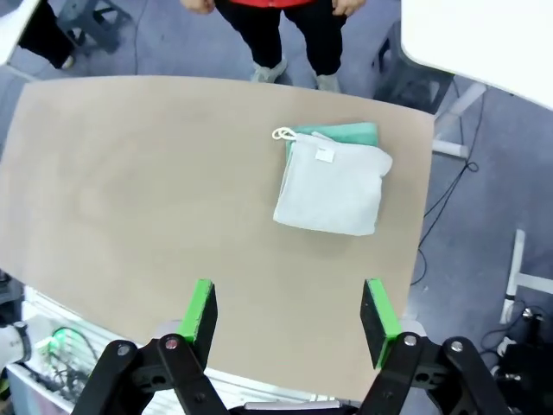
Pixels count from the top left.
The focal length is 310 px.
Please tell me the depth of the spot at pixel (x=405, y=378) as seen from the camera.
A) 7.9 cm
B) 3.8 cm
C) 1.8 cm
A) 7.9 cm

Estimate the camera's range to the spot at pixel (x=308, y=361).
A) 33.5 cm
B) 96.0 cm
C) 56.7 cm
C) 56.7 cm

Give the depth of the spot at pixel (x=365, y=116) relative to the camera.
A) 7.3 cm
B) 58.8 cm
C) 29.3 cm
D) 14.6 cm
B) 58.8 cm

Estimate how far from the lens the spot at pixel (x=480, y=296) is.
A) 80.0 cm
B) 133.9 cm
B) 133.9 cm

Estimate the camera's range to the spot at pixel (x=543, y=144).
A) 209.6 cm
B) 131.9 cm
B) 131.9 cm

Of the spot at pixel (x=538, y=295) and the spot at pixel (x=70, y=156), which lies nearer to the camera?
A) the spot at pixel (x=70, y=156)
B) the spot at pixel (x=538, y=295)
A) the spot at pixel (x=70, y=156)

